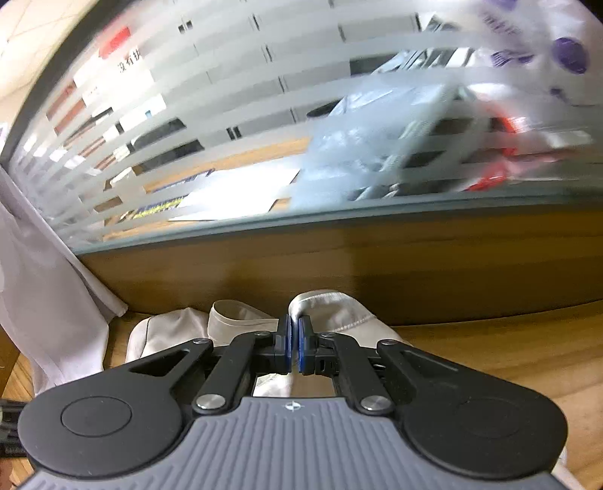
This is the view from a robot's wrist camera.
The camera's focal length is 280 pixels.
pixel (72, 228) minus pixel (478, 320) depth (centimetres): 10
pixel (199, 178) minus pixel (250, 51) depth (centimetres): 8
pixel (215, 163) minus pixel (484, 113) depth (centimetres): 7
depth of pixel (495, 261) (centimetres): 18
